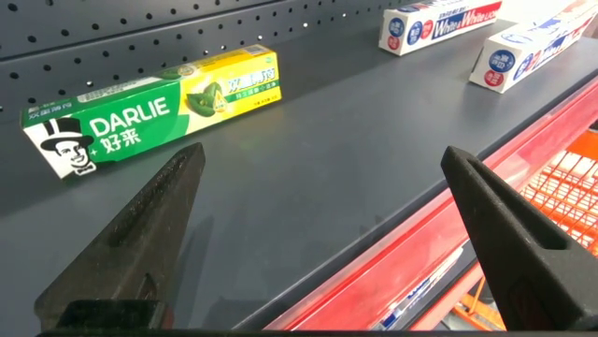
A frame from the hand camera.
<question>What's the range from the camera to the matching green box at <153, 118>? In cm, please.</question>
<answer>~22.7cm</answer>
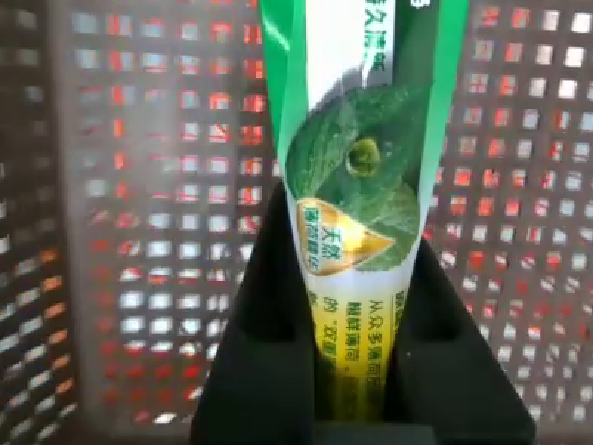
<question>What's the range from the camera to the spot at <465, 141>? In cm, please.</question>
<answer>~18.2cm</answer>
